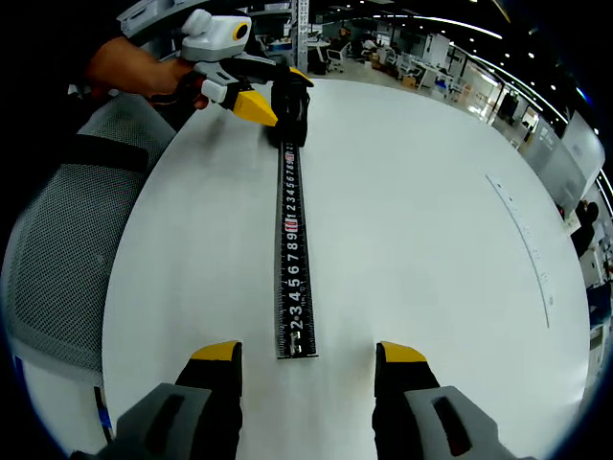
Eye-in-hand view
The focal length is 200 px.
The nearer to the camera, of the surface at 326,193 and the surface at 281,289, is the surface at 281,289.
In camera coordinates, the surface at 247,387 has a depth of 12.0 centimeters.
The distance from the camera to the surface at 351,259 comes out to 17.2 centimeters.
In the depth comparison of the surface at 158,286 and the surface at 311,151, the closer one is the surface at 158,286.
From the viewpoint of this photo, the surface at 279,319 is 13.3 centimeters away.
